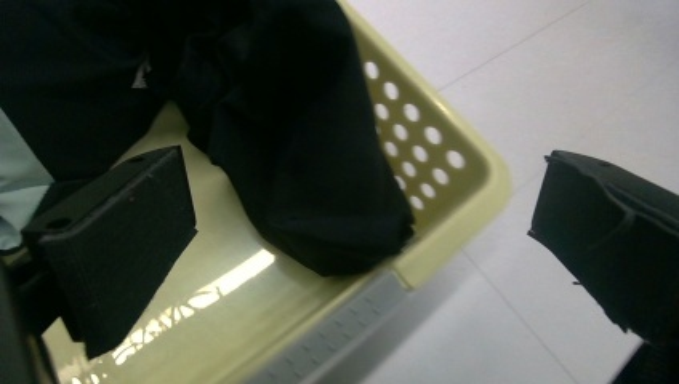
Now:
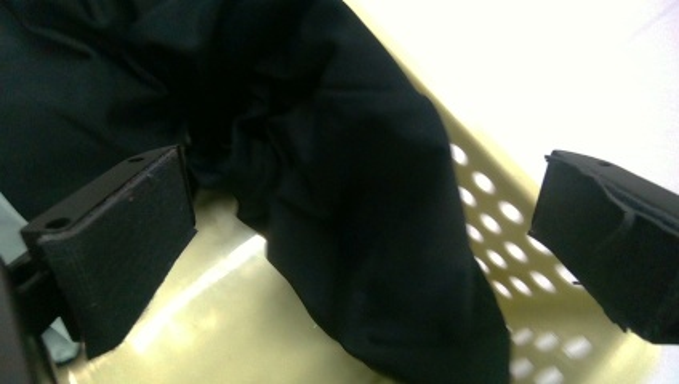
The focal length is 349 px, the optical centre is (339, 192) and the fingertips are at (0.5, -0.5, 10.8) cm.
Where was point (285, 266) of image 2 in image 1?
[223, 161]
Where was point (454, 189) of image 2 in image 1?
[358, 74]
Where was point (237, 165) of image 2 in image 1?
[187, 75]
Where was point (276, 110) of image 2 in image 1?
[224, 30]
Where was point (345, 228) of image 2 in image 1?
[275, 123]
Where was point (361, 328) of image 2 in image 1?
[283, 210]
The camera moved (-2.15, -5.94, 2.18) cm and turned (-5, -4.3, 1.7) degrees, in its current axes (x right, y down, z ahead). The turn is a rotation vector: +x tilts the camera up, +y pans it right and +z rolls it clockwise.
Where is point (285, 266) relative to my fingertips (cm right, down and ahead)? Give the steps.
Same point in image 1: (223, 161)
Lens distortion: small
With the camera's turn undone = (223, 161) rotated by (5, 4.3, -1.7) degrees = (249, 134)
Shift in y = 134 - 266 = -132 px
Pixels from centre = 134 - 192 = -58 px
Depth = (focal length * move down - pixels from centre * move ahead) / shift = (349 * (-5.94) - (-58) * 2.18) / (-132) = (-2073.06 - (-126.44)) / (-132) = -1946.62 / (-132) = 14.7 cm
Right of the camera = (x - centre x) * depth / focal length = (285 - 339) * 14.7 / 349 = -2.3 cm
Down from the camera = (y - centre y) * depth / focal length = (266 - 192) * 14.7 / 349 = 3.1 cm
From the fingertips = (right, down, depth) - fingertips = (-2.3, 3.1, 14.7) - (0.5, -0.5, 10.8) = (-2.8, 3.6, 3.9) cm
Between the fingers? no
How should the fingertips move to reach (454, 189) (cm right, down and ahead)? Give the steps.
Same point in image 1: (358, 74)
Lens distortion: small
With the camera's turn undone = (358, 74) rotated by (5, 4.3, -1.7) degrees = (381, 37)
Shift in y = 37 - 189 = -152 px
Pixels from centre = 37 - 192 = -155 px
Depth = (focal length * move down - pixels from centre * move ahead) / shift = (349 * (-5.94) - (-155) * 2.18) / (-152) = (-2073.06 - (-337.9)) / (-152) = -1735.16 / (-152) = 11.4 cm
Right of the camera = (x - centre x) * depth / focal length = (454 - 339) * 11.4 / 349 = 3.8 cm
Down from the camera = (y - centre y) * depth / focal length = (189 - 192) * 11.4 / 349 = -0.1 cm
From the fingertips = (right, down, depth) - fingertips = (3.8, -0.1, 11.4) - (0.5, -0.5, 10.8) = (3.3, 0.4, 0.6) cm
Between the fingers? maybe
